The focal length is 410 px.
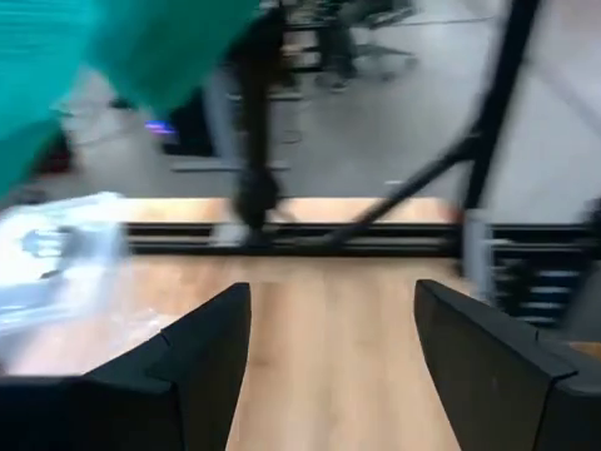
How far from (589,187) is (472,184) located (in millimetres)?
1979

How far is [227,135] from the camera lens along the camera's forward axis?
7.572 ft

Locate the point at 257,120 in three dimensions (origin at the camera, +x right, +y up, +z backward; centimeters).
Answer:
(-5.8, 13.9, -54.1)

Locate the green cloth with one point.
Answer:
(1,87)

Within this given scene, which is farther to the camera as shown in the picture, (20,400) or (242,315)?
(242,315)

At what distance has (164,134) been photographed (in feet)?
8.073

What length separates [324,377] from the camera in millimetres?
569

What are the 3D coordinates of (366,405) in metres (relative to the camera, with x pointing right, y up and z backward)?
(0.087, -0.239, -0.537)

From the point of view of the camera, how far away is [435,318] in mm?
91

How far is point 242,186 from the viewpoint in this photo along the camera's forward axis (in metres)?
0.643

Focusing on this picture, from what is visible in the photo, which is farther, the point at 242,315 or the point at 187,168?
the point at 187,168

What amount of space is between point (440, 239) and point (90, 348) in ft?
2.026

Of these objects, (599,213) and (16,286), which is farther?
(599,213)

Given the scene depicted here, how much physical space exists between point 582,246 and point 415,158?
1.807 meters

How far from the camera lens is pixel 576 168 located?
228.8 centimetres

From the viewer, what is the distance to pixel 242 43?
0.459 meters

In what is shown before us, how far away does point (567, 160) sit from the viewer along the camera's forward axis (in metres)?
2.356

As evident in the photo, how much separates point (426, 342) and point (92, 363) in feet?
2.077
